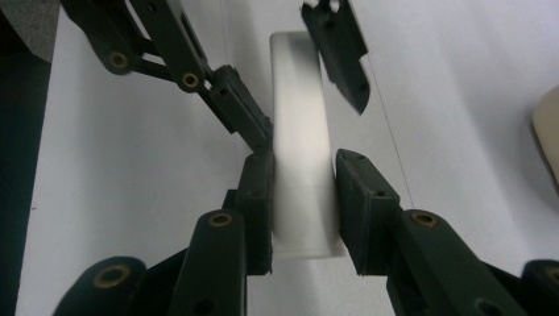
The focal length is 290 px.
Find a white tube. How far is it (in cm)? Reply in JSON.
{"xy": [307, 240], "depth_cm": 7.8}
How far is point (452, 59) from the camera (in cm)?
18.8
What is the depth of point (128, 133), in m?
0.162
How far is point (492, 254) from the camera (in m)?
0.147
